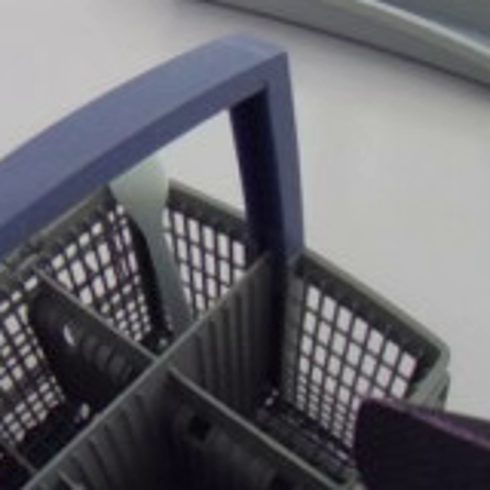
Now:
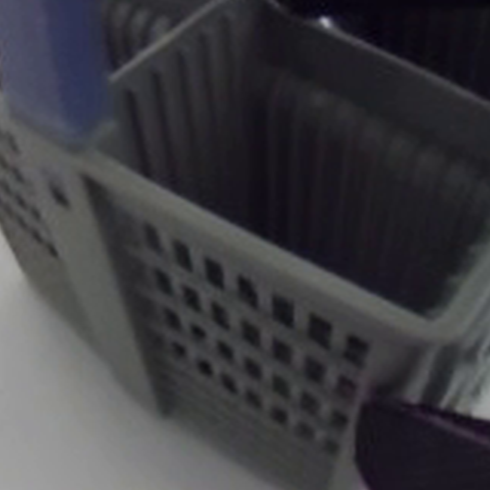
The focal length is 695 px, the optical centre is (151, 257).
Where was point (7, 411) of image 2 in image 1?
out of view
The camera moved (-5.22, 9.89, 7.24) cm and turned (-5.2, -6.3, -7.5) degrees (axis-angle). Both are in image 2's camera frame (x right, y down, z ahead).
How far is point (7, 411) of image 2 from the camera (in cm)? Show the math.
Match in image 1: out of view, so can't triangulate
Depth: about 21.8 cm
